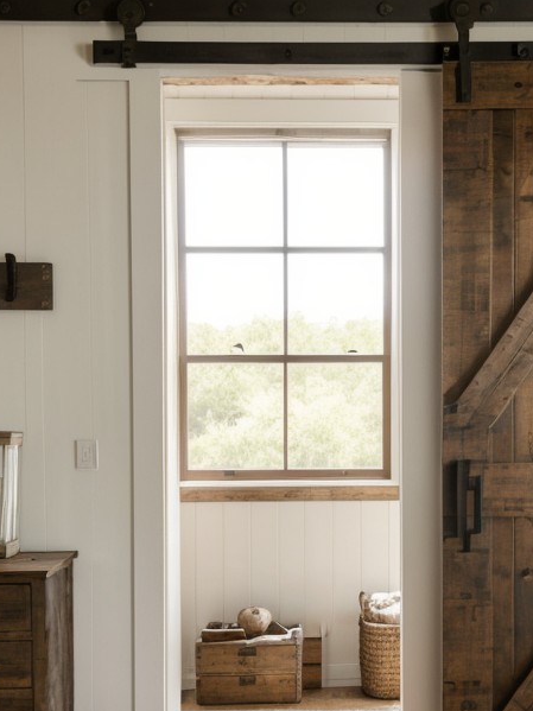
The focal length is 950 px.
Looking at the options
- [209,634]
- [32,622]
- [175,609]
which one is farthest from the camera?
[209,634]

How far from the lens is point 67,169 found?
321 centimetres

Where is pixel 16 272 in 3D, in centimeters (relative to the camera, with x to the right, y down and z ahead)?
(-82, -27, 315)

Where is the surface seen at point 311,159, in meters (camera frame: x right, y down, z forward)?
(0.22, -0.96, 4.74)

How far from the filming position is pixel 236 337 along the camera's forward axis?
4.76 meters

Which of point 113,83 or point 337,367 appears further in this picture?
point 337,367

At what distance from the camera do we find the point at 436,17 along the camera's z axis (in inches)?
127

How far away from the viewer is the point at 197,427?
15.5 ft

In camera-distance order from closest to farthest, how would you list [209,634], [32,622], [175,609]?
[32,622] < [175,609] < [209,634]

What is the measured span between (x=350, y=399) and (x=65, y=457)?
1.94 meters

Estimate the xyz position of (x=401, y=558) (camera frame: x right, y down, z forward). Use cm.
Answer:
(46, 69, 319)

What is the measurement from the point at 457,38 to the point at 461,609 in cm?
189

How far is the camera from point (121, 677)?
3.14 meters

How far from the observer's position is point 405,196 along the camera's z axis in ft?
10.6

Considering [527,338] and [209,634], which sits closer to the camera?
[527,338]

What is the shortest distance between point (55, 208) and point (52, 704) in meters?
1.59

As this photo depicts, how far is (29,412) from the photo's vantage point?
3181mm

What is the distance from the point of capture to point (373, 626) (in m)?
4.34

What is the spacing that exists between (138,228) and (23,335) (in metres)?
0.52

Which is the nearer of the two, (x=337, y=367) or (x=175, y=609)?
(x=175, y=609)

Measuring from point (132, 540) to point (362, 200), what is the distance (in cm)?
232

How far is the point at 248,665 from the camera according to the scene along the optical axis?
4.29 meters

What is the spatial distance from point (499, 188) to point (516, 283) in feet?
1.04
